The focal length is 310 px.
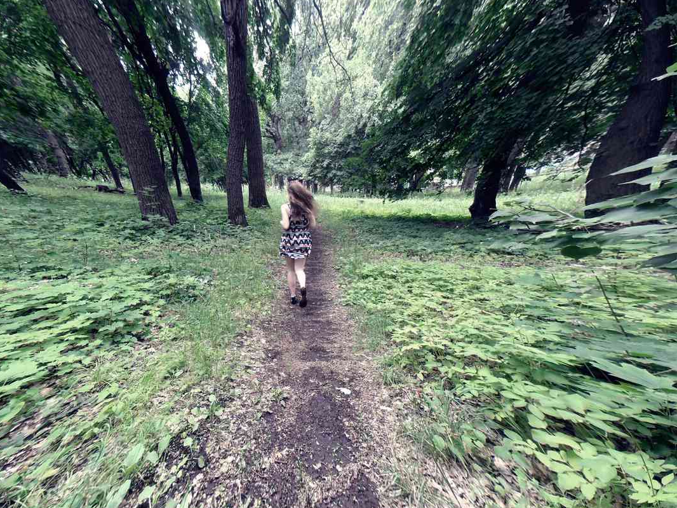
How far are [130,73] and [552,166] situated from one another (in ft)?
45.8

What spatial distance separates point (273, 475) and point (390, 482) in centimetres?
75

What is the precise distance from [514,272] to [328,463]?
15.0ft

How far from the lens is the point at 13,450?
157 centimetres

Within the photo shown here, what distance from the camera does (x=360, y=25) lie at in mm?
14544

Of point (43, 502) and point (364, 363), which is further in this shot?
point (364, 363)

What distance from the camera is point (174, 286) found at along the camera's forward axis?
3984mm

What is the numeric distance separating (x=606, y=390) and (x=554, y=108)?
353 inches

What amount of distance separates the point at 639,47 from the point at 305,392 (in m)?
11.2

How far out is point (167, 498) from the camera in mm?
1634

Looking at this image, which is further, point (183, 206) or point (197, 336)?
point (183, 206)

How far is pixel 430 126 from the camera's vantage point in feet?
33.2

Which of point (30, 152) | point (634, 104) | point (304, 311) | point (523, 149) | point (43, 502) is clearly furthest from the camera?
point (30, 152)

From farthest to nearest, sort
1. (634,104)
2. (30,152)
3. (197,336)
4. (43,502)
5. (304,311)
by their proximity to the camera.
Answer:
(30,152)
(634,104)
(304,311)
(197,336)
(43,502)

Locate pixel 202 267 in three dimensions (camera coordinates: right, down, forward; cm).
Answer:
(-237, 24, 494)

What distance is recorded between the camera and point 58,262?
12.1 feet

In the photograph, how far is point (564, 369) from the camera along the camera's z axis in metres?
2.70

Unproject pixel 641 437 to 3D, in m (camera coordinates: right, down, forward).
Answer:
(1.71, 1.09, 2.14)

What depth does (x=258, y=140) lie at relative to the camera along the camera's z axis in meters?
13.1

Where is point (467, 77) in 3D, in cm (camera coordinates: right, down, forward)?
(340, -495, 968)

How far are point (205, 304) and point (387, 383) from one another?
2.40 meters

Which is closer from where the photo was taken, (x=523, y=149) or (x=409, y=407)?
(x=409, y=407)

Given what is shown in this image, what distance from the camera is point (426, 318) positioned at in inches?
155
